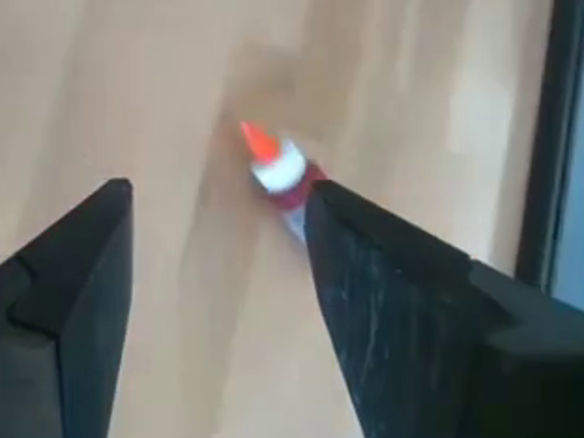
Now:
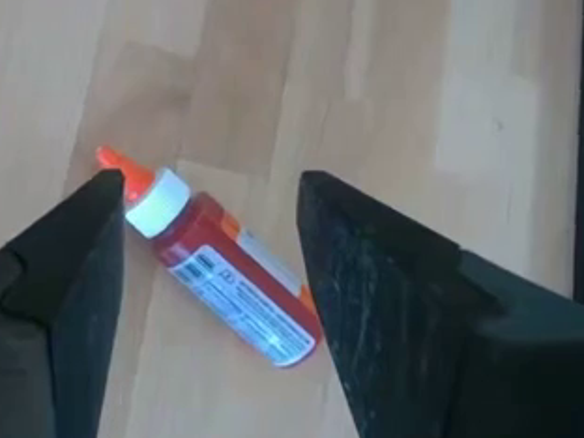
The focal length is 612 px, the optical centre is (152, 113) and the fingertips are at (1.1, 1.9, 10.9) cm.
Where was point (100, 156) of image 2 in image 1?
[238, 126]
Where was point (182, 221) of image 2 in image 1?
[300, 180]
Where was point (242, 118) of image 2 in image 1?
[326, 102]
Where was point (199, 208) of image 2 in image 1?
[311, 171]
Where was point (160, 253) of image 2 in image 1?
[277, 202]
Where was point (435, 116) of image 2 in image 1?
[448, 110]
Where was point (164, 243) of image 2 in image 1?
[281, 195]
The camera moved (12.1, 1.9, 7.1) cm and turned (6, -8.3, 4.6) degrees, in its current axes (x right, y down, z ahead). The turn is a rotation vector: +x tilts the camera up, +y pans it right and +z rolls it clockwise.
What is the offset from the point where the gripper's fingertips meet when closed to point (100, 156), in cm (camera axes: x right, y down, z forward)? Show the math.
Match in image 1: (238, 126)
Lens distortion: small
With the camera's turn undone = (238, 126) rotated by (-6, 8.3, -4.6) degrees = (335, 181)
Disparity in x = 335 - 100 = 235 px
Pixels from centre = 335 - 152 = 183 px
Depth = (focal length * move right - pixels from centre * move ahead) / disparity = (612 * 12.1 - 183 * 7.1) / 235 = (7405.2 - 1299.3) / 235 = 6105.9 / 235 = 26.0 cm
Right of the camera = (x - centre x) * depth / focal length = (100 - 152) * 26.0 / 612 = -2.2 cm
Down from the camera = (y - centre y) * depth / focal length = (156 - 113) * 26.0 / 612 = 1.8 cm
Offset = (right, down, depth) - fingertips = (-2.2, 1.8, 26.0) - (1.1, 1.9, 10.9) = (-3.3, -0.1, 15.1) cm
Between the fingers? no
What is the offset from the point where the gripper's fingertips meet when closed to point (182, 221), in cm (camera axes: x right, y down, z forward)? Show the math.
Match in image 1: (300, 180)
Lens distortion: small
With the camera's turn undone = (300, 180) rotated by (-6, 8.3, -4.6) degrees = (409, 234)
Disparity in x = 409 - 182 = 227 px
Pixels from centre = 409 - 152 = 257 px
Depth = (focal length * move right - pixels from centre * move ahead) / disparity = (612 * 12.1 - 257 * 7.1) / 227 = (7405.2 - 1824.7) / 227 = 5580.5 / 227 = 24.6 cm
Right of the camera = (x - centre x) * depth / focal length = (182 - 152) * 24.6 / 612 = 1.2 cm
Down from the camera = (y - centre y) * depth / focal length = (221 - 113) * 24.6 / 612 = 4.3 cm
Offset = (right, down, depth) - fingertips = (1.2, 4.3, 24.6) - (1.1, 1.9, 10.9) = (0.1, 2.4, 13.7) cm
Between the fingers? no
